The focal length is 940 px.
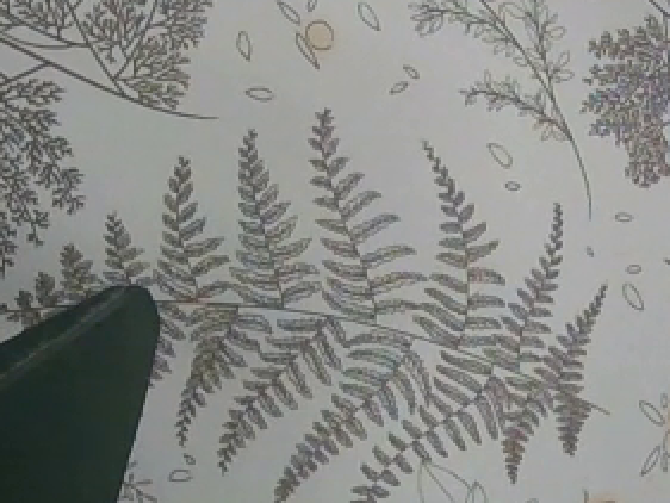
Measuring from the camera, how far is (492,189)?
251mm

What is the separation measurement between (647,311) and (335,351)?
0.095 meters

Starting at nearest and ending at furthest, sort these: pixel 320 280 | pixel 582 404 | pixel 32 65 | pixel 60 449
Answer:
pixel 60 449 < pixel 32 65 < pixel 320 280 < pixel 582 404

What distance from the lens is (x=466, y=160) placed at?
0.248 meters

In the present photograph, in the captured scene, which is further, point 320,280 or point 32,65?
point 320,280

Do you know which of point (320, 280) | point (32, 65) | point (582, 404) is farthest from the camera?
point (582, 404)

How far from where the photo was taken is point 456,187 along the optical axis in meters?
0.248

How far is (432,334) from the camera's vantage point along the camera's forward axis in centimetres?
25.0

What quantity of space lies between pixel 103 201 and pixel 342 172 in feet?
0.191

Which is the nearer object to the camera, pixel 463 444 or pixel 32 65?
pixel 32 65

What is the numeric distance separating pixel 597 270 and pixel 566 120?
44 millimetres

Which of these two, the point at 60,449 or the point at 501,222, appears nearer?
the point at 60,449

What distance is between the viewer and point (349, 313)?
24.3 centimetres

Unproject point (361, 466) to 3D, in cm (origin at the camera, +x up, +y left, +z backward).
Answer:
(-5.6, -0.7, -24.7)

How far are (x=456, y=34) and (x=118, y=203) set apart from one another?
9.7 centimetres

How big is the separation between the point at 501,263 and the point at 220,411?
0.084 m

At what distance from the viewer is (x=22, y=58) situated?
0.217 m

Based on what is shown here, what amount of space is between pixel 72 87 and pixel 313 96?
5.7cm

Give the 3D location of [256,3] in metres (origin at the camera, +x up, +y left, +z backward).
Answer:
(0.061, 0.019, -0.230)

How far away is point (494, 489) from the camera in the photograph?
0.258 m

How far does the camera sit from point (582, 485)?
0.266 m

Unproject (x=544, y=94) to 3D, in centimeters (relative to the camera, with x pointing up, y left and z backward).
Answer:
(4.4, -5.8, -25.4)

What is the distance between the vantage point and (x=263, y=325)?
0.237 metres
